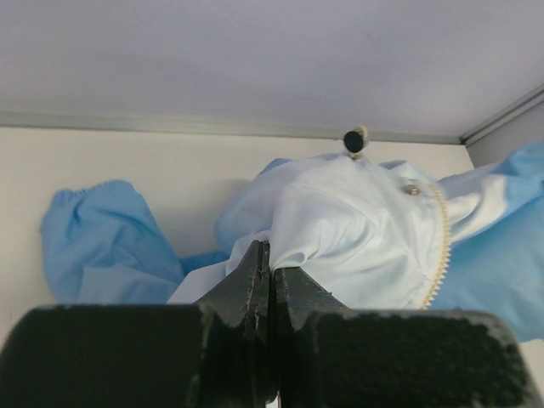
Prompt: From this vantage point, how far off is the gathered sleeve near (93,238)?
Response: Roughly 44.1 centimetres

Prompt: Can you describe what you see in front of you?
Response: A crumpled light blue and white piece of clothing is bunched up at my black gripper fingers, with parts of it spreading out to the left and right. It has a pale zipper and lies over a plain white surface. Behind it is a smooth, pale grey panel.

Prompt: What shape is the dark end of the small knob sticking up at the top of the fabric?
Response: It is round.

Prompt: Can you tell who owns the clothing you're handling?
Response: No, I can't tell who owns it.

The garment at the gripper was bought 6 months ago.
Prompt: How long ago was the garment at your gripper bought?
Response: 6 months ago.

